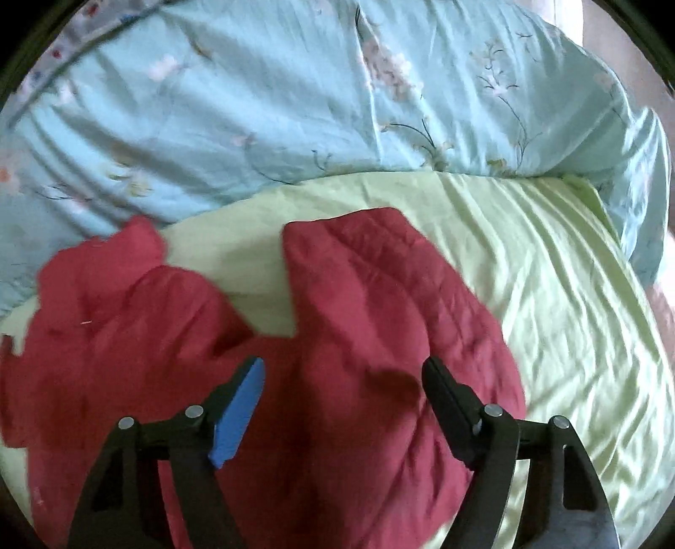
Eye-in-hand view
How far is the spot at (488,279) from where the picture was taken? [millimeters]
241

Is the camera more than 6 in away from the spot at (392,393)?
nope

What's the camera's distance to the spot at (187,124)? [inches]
7.8

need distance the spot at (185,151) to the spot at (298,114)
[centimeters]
13.0

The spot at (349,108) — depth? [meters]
0.243

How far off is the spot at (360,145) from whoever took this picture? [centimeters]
27.3

